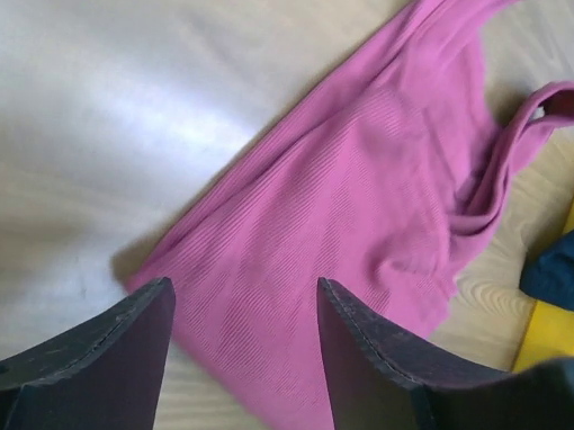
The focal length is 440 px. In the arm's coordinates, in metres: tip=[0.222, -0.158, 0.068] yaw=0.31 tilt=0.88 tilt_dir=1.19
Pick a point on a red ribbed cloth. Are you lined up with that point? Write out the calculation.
Red ribbed cloth: at (373, 191)
Where the gripper would land if it went straight down: (182, 258)
Offset right in the image: about 0.107 m
Offset up in the image: about 0.019 m
Image right, in the arm's axes = (cos(yaw), sin(yaw)) = (cos(0.31), sin(0.31)) = (0.952, 0.305)
Image up, in the arm's axes = (-sin(yaw), cos(yaw)) = (-0.305, 0.952)
Move = offset right * image right + offset up * image up = 0.107 * (0.952, 0.305) + 0.019 * (-0.305, 0.952) = (0.096, 0.051) m
Target = tip + move = (0.222, -0.158) + (0.096, 0.051) = (0.318, -0.107) m
Length of the move = sqrt(0.096^2 + 0.051^2) = 0.109 m
Lined up (within 0.02 m)? 0.109 >= 0.02, so no
